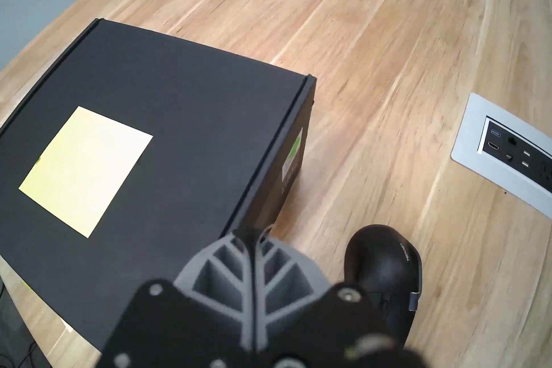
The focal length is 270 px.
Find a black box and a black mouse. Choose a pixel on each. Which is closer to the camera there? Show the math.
Black box: at (225, 117), depth ~ 18.4 cm
Black mouse: at (381, 260), depth ~ 23.9 cm
Depths: 18.4 < 23.9
Closer to the camera: black box
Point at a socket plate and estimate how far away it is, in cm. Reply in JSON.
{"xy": [467, 152], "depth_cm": 31.0}
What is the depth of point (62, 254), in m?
0.154
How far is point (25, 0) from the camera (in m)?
1.329
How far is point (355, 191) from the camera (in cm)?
30.7
